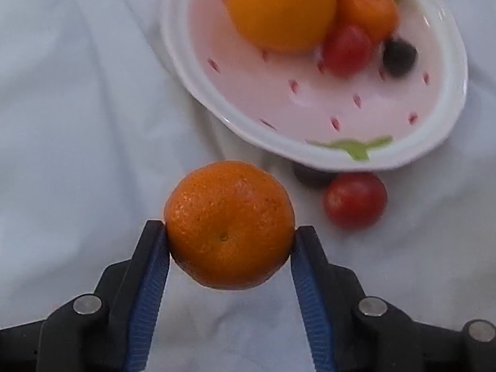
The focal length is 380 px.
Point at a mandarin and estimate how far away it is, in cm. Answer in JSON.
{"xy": [230, 232], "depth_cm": 10.8}
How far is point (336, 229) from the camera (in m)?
0.190
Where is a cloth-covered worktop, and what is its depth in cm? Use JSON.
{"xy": [13, 90], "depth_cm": 17.7}
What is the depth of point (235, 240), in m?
0.108
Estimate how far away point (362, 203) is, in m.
0.174
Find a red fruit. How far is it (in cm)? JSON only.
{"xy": [355, 200], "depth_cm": 17.4}
